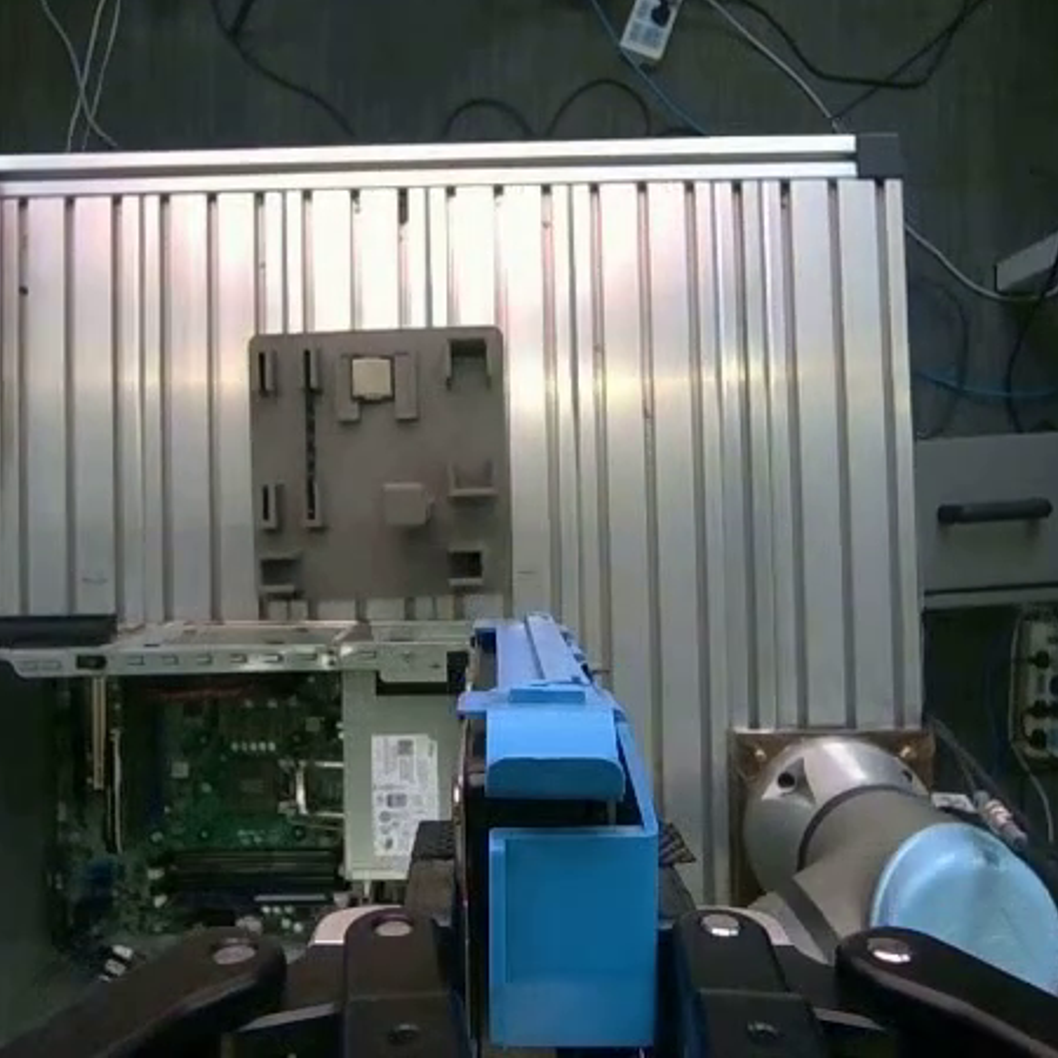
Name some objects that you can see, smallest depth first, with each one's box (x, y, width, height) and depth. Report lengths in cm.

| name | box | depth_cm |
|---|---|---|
| green circuit board | [54, 672, 289, 283] | 74.6 |
| gray metal box | [249, 327, 261, 273] | 76.1 |

